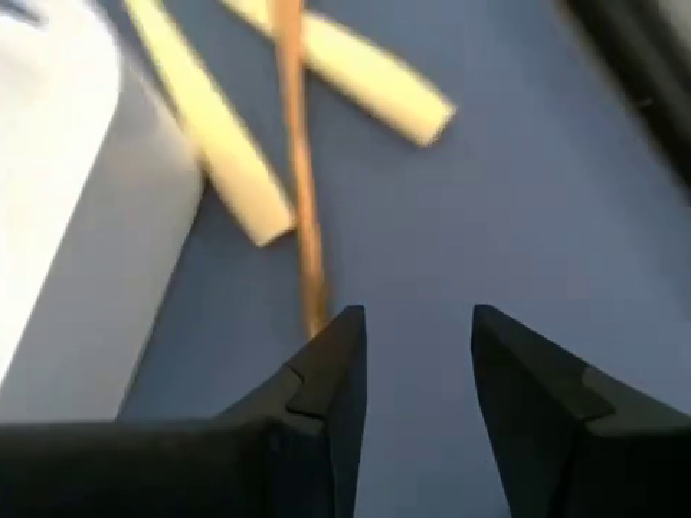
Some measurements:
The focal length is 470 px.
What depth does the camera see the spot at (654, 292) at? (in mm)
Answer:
173
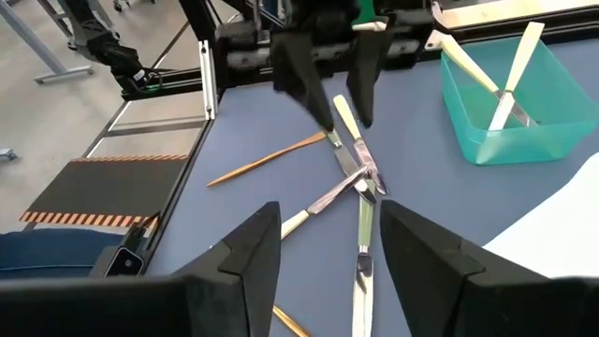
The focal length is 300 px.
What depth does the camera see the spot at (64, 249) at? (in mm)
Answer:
464
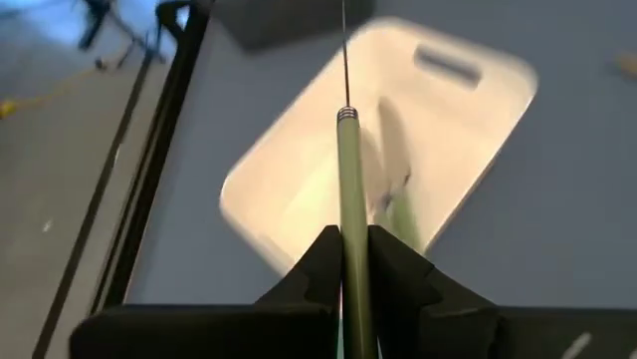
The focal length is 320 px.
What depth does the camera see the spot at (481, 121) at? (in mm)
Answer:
263
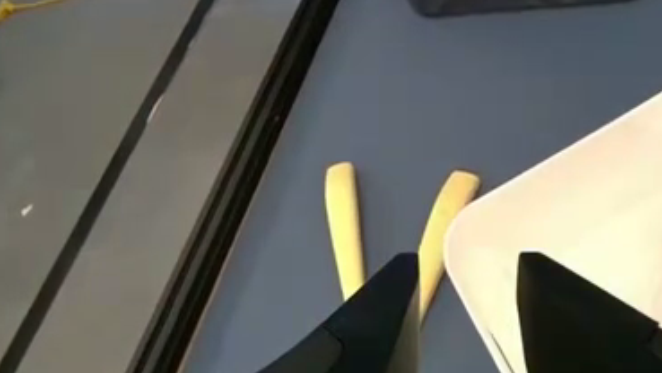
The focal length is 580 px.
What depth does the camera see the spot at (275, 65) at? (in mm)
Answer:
454
